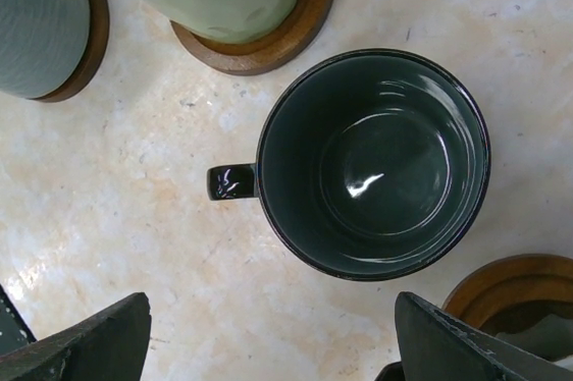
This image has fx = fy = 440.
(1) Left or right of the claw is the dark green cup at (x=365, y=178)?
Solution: Right, as far as I can tell.
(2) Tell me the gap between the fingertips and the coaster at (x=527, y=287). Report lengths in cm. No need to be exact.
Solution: Around 16 centimeters to the coaster at (x=527, y=287).
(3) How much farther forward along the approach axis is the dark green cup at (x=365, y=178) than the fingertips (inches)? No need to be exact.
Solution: Around 4 inches forward.
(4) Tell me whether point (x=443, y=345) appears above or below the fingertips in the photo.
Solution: Point (x=443, y=345) appears below the fingertips in the photo.
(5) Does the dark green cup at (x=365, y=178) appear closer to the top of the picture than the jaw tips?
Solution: Yes.
